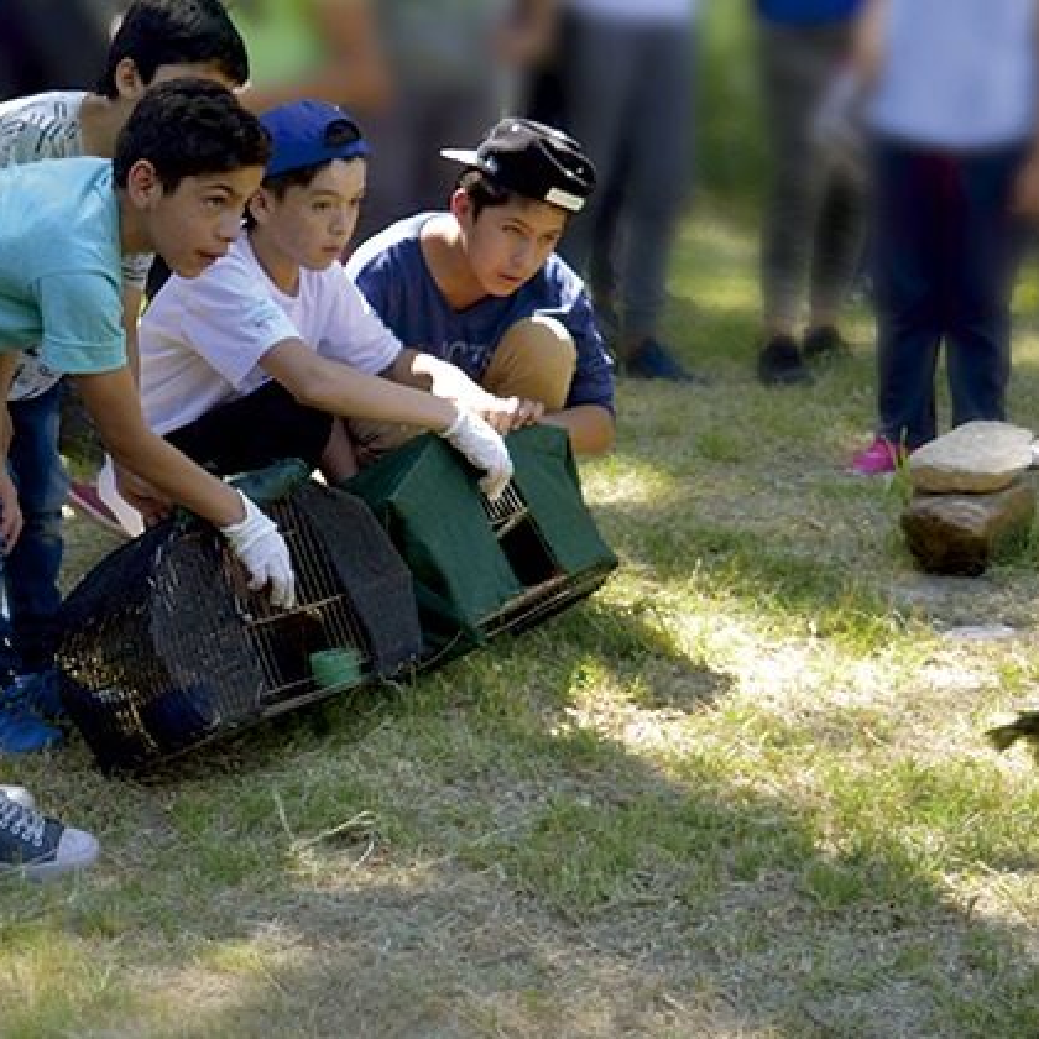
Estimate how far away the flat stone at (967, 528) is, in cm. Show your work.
Endpoints: (900, 528), (1035, 512)
Real span ≈ 27.3 cm
Span in the image = √((1035 − 900)² + (528 − 512)²) = 136 px
Focal length ≈ 2530 px
Depth = focal length × real span ÷ span in the image = 2530 × 27.3 ÷ 136 = 507.9 cm
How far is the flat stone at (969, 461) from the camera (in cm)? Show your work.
Endpoints: (907, 458), (1033, 458)
Real span ≈ 25.3 cm
Span in the image = 1033 − 907 = 126 px
Depth = focal length × real span ÷ span in the image = 2530 × 25.3 ÷ 126 = 508.0 cm
